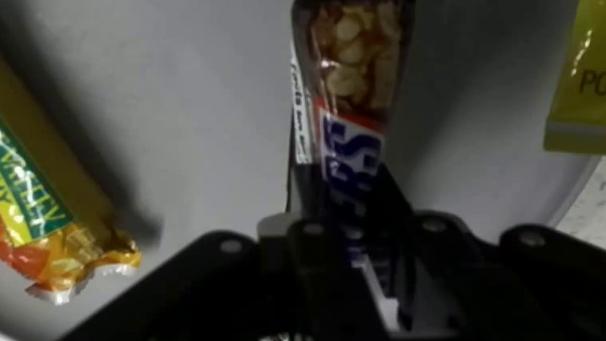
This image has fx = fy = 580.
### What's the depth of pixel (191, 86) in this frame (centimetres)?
The camera depth at pixel (191, 86) is 18.9 centimeters.

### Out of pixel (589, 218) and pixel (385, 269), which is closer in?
Between pixel (589, 218) and pixel (385, 269), the one closer to the camera is pixel (385, 269).

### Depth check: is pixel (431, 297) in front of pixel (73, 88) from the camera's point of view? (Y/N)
Y

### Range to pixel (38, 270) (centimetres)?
The camera is separated from pixel (38, 270) by 19.5 centimeters.

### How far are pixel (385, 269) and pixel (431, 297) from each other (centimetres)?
The real-world distance between pixel (385, 269) and pixel (431, 297) is approximately 3.5 centimeters.

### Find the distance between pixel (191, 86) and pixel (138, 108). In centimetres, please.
The segment joining pixel (191, 86) and pixel (138, 108) has a length of 2.0 centimeters.

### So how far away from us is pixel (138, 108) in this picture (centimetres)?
In this image, the depth of pixel (138, 108) is roughly 19.1 centimeters.

